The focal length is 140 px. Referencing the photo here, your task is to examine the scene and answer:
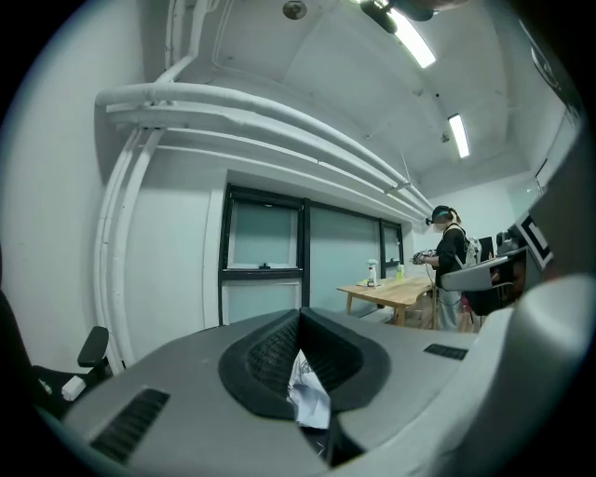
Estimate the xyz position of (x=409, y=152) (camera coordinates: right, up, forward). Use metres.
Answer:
(2.457, 1.819, 2.315)

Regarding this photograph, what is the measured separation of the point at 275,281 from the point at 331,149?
1412 mm

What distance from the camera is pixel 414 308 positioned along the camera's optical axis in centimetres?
190.4

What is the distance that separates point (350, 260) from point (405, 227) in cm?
197.1

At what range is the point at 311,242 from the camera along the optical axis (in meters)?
1.697

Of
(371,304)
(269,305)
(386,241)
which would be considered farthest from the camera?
(386,241)

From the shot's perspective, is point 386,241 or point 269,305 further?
point 386,241

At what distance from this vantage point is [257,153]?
3.818 feet

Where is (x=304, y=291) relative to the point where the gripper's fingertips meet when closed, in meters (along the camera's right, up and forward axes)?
(0.077, -0.568, 1.402)

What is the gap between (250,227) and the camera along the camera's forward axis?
1413 mm

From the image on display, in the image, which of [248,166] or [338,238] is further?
[338,238]

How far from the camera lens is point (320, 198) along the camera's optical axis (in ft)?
5.477

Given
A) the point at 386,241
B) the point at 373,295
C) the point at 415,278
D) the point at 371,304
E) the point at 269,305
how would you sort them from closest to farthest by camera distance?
the point at 373,295 < the point at 269,305 < the point at 415,278 < the point at 371,304 < the point at 386,241

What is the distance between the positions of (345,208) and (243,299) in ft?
5.815

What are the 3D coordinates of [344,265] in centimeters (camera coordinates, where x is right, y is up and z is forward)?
(66.9, -42.7, 189.7)

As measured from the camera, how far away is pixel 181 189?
0.861 metres

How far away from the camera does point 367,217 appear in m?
2.263

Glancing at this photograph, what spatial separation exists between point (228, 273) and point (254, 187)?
889 millimetres

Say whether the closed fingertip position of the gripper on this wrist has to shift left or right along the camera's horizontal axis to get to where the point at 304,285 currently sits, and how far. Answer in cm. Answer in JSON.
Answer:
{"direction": "right", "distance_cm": 8.7}

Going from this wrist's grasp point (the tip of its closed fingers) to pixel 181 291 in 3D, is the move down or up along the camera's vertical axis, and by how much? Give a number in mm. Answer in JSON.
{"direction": "down", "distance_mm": 335}

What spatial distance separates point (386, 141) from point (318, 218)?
7.210 feet

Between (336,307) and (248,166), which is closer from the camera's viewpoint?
(248,166)

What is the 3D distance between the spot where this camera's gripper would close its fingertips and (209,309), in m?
1.092

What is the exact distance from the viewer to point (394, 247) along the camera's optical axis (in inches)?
106.42

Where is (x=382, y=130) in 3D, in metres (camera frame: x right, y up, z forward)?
(1.522, 1.863, 1.929)

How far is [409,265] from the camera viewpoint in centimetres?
260.4

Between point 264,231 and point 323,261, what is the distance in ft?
2.682
